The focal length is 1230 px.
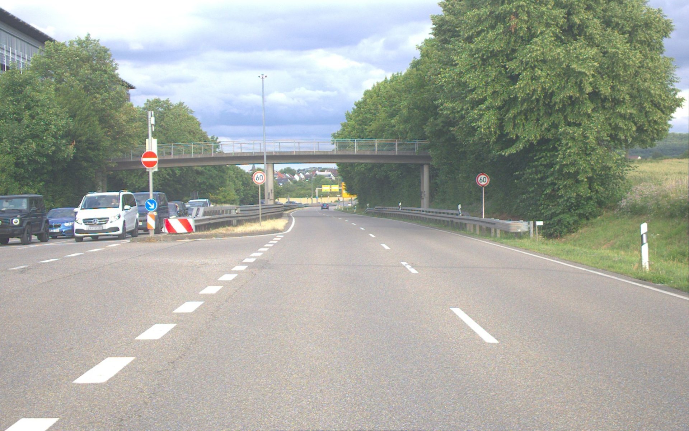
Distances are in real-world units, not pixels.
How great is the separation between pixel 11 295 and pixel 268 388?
35.3 feet

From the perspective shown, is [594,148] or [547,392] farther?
[594,148]

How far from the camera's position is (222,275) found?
2356cm

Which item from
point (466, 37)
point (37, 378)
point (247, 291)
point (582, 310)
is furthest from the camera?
point (466, 37)

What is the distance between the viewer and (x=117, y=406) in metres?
8.99

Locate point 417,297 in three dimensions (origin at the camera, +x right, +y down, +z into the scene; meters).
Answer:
(1.14, 1.30, 18.72)

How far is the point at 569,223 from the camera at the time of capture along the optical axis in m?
48.0

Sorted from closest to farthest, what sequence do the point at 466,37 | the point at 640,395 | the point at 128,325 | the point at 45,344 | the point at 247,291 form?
the point at 640,395 < the point at 45,344 < the point at 128,325 < the point at 247,291 < the point at 466,37

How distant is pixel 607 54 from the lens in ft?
151

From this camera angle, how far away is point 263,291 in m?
19.9

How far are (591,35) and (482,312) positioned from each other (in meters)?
34.6

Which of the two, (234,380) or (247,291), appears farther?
(247,291)

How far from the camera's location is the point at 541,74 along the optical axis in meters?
45.8

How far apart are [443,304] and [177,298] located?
4.01 meters

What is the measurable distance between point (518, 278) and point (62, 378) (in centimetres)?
1370

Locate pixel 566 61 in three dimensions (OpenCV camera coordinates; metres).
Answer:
(8.37, -5.53, 45.92)

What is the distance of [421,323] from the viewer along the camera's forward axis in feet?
48.7

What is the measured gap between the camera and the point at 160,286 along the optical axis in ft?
67.8

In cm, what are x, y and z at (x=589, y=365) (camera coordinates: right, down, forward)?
(226, 141, 1126)

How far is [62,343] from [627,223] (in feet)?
108

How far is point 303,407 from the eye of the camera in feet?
29.3

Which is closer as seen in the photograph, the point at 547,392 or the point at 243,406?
the point at 243,406

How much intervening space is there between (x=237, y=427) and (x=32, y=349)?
4676 mm
